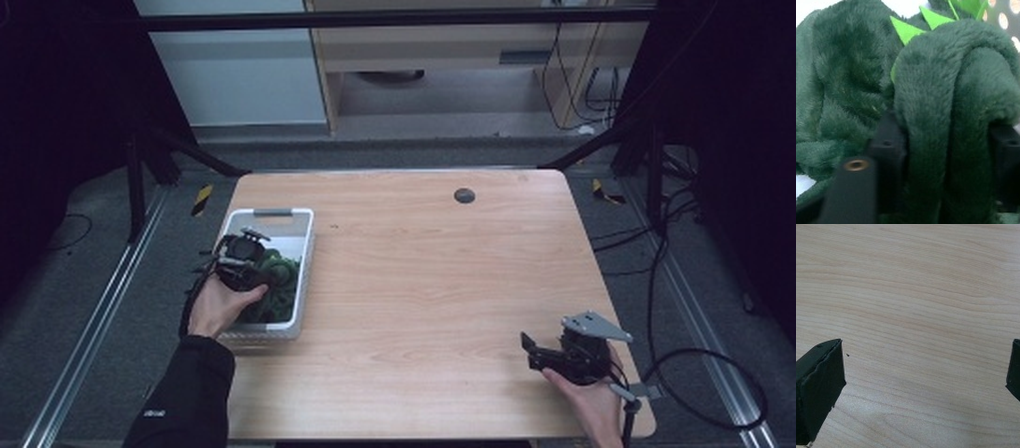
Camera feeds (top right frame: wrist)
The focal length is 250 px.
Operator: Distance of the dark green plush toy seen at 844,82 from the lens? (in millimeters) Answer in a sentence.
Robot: From the viewpoint of this photo, the dark green plush toy seen at 844,82 is 113 mm away.
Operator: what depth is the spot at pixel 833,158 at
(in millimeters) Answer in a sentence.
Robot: Looking through the camera, the spot at pixel 833,158 is about 127 mm away.
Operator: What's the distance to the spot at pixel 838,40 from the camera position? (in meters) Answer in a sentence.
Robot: The spot at pixel 838,40 is at a depth of 0.115 m.
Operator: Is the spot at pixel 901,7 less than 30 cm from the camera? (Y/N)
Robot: Y.
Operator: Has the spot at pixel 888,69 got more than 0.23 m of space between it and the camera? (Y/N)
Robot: N.
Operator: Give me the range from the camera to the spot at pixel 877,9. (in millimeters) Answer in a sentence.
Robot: In this image, the depth of the spot at pixel 877,9 is roughly 115 mm.
